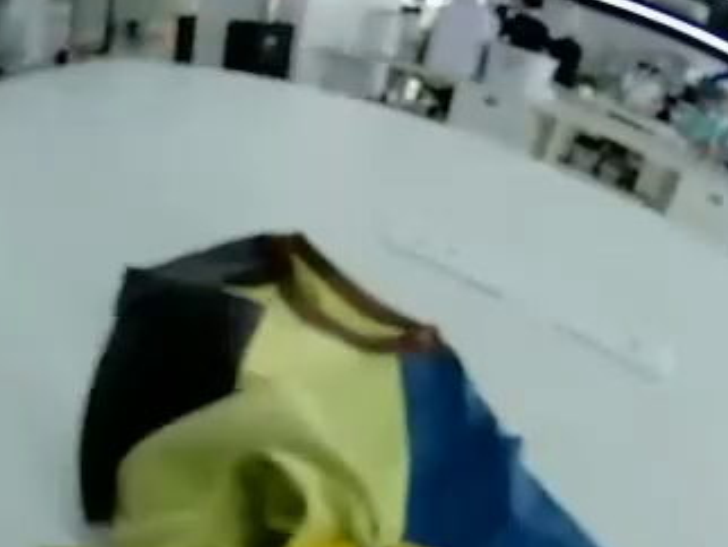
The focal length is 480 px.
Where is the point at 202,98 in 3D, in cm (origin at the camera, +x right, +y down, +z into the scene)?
(-33.8, -37.7, 92.0)

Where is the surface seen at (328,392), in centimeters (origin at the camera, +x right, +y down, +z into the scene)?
(-2.0, 6.9, 27.0)

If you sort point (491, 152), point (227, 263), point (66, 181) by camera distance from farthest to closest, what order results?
point (491, 152), point (66, 181), point (227, 263)

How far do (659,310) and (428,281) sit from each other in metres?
0.28

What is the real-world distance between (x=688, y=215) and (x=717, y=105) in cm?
413.2

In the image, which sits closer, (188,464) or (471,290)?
(188,464)

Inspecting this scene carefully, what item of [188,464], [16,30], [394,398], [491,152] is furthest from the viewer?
[16,30]

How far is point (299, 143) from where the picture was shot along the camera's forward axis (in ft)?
2.32

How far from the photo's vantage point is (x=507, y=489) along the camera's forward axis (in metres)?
0.23

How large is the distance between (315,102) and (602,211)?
2.055ft

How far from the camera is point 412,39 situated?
7.658 ft

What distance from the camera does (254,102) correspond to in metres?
0.92

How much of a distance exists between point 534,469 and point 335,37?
9.273 ft

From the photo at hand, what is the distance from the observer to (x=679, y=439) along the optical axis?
28.6 centimetres

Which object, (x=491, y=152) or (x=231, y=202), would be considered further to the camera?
(x=491, y=152)

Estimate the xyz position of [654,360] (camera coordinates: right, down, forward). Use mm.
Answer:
(265, 73, 370)

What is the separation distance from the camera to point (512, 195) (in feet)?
2.21

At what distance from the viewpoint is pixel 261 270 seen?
0.36 metres

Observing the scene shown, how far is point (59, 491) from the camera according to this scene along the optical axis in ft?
0.60

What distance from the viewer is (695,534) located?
0.21 m

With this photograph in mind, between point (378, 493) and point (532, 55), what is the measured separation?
2.29 metres

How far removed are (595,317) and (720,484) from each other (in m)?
0.20
